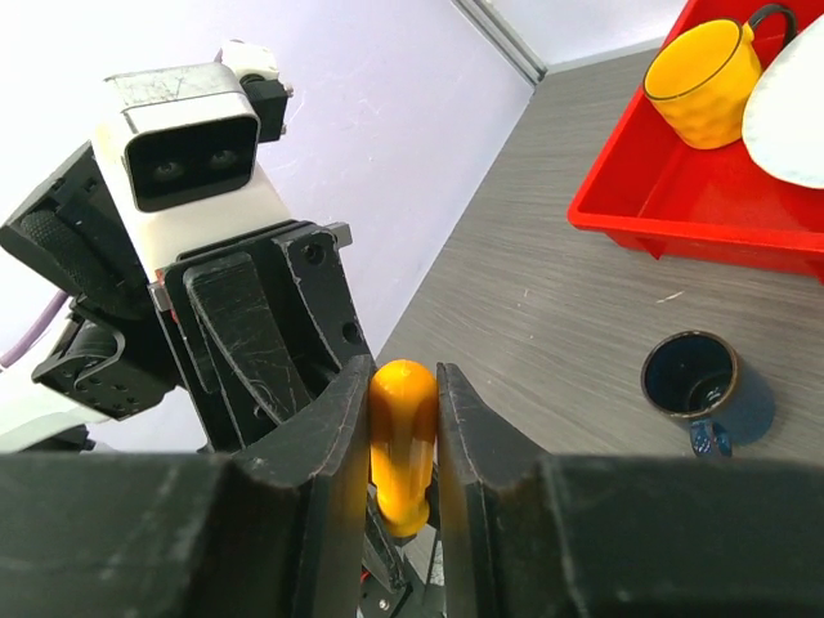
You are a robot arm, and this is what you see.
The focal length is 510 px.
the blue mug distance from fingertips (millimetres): 319
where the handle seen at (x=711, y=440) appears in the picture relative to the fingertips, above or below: below
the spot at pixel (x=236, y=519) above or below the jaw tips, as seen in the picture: below
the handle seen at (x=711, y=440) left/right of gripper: right
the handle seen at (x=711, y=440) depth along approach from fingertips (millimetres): 57
